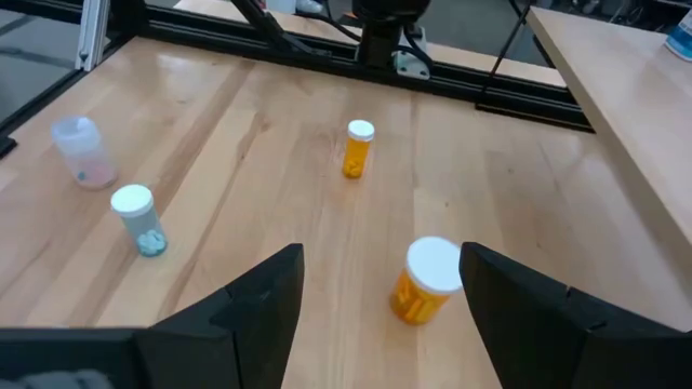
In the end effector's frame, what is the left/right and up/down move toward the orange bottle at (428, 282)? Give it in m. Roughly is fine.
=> 0.04m to the right, 0.08m down
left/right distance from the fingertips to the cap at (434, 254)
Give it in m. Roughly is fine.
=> 0.05m to the right
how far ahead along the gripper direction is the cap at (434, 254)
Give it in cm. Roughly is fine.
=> 12cm
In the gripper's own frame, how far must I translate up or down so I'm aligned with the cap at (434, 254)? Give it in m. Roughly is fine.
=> 0.07m down
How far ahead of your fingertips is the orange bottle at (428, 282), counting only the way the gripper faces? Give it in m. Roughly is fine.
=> 0.10m
